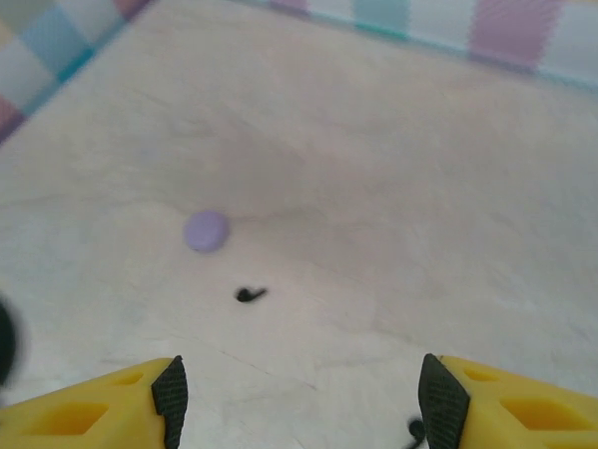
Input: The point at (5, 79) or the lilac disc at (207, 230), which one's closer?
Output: The lilac disc at (207, 230).
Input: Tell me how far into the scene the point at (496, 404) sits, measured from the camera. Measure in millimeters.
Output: 66mm.
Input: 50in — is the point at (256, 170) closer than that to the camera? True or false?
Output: True.
